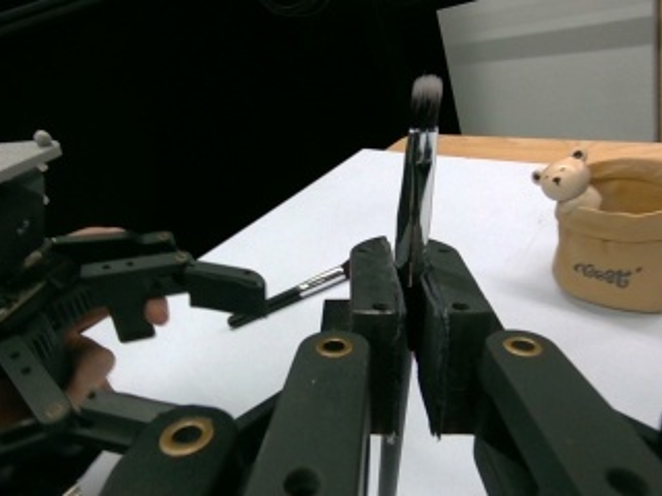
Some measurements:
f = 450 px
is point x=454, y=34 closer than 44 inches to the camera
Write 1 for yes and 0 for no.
0
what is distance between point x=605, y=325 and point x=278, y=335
10 inches
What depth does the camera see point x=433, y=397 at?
3 inches.
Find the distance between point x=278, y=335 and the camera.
16 inches or so.
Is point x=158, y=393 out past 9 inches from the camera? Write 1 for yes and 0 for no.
1
